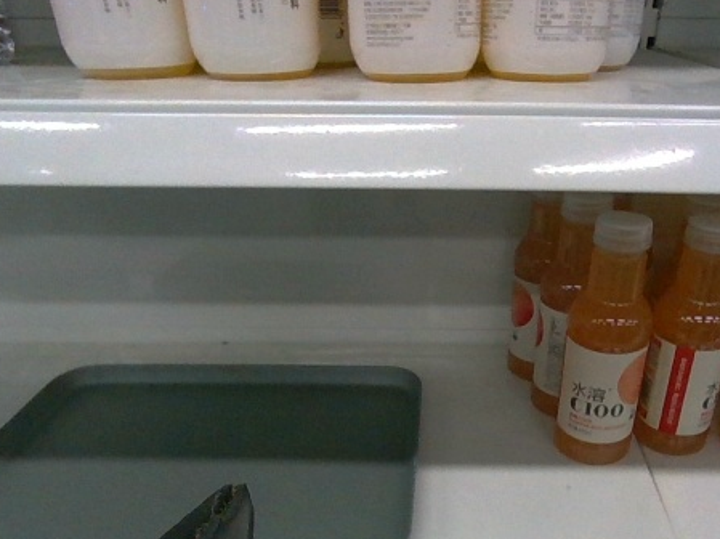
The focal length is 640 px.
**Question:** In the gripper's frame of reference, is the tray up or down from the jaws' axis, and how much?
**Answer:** down by 25.2 centimeters

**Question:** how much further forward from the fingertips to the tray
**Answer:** 26.2 centimeters

